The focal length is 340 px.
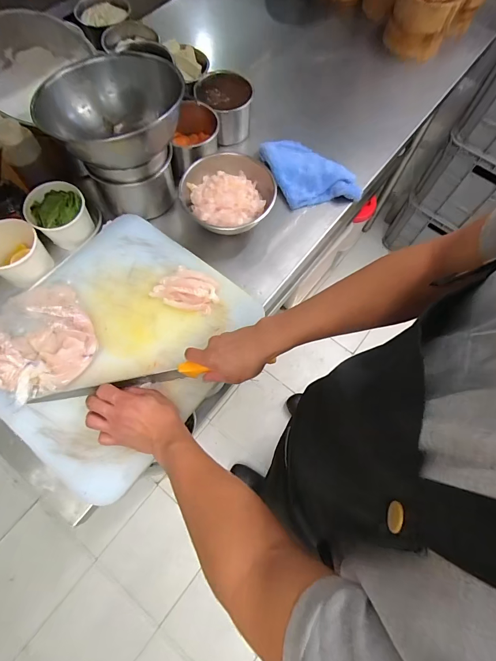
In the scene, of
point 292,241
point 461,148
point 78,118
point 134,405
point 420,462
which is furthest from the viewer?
point 461,148

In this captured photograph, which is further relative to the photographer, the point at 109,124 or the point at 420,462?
the point at 109,124

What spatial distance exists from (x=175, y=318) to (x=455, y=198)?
1.182m

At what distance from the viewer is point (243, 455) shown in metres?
1.239

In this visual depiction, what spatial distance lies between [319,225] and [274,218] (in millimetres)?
90

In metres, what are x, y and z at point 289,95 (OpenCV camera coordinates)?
(0.119, -0.679, 0.978)

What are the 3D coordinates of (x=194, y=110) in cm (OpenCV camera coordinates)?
(-10.6, -43.3, 66.7)

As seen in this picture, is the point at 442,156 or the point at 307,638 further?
the point at 442,156

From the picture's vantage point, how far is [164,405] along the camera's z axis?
0.472m

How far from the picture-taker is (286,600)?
230 millimetres

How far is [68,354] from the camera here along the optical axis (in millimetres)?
503

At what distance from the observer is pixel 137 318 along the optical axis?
0.559m

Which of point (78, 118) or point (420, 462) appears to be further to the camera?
point (78, 118)

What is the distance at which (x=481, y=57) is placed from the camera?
3.151 feet

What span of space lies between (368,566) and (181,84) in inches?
24.63

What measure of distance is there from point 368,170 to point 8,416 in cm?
141.8

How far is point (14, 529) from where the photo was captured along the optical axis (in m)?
1.155

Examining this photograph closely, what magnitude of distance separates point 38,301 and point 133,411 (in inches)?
9.81

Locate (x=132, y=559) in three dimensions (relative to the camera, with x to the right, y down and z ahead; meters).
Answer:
(-0.398, 0.794, 1.172)

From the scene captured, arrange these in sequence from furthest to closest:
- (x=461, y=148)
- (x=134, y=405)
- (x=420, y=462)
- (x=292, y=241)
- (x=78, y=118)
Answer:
(x=461, y=148)
(x=292, y=241)
(x=78, y=118)
(x=134, y=405)
(x=420, y=462)

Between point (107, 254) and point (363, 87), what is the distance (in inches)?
35.82

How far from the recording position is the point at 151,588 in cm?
112.9

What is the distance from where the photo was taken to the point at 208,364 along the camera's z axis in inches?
18.25
